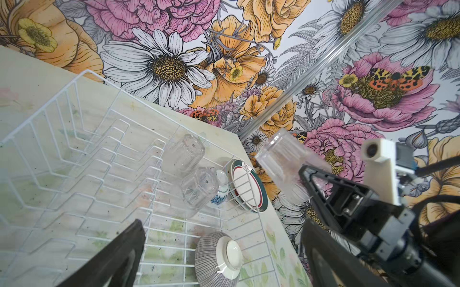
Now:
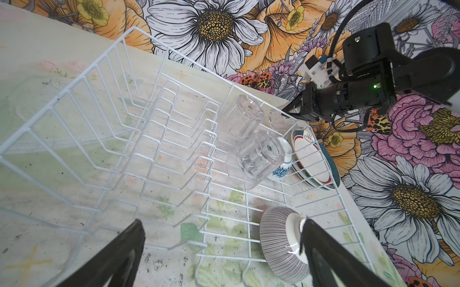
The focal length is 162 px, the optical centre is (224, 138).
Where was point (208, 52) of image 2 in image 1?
[161, 88]
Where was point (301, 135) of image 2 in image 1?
[240, 166]
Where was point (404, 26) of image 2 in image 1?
[308, 90]
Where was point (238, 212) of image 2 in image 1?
[177, 240]
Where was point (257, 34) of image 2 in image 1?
[206, 80]
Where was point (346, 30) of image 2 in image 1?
[273, 86]
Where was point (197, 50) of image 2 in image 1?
[150, 85]
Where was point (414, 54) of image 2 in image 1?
[314, 110]
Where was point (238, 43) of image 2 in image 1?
[190, 84]
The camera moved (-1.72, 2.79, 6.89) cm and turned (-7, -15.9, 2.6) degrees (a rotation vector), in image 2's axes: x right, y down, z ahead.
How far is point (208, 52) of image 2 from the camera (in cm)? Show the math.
Same point in image 1: (161, 88)
Lens distortion: small, but non-square pixels can throw off triangulation
Estimated depth ≈ 51.2 cm
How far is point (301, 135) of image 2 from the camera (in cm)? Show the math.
Same point in image 1: (240, 166)
Lens distortion: small
Without the rotation = (240, 166) rotated by (7, 15.9, -2.6) degrees = (288, 145)
Shift in x = 288 - 301 = -13 px
Pixels from centre = 288 - 224 = 64 px
Depth = (focal length · move right - pixels from centre · move ahead) / shift = (162 · (-1.72) - 64 · 6.89) / (-13) = (-278.64 - 440.96) / (-13) = -719.6 / (-13) = 55.4 cm
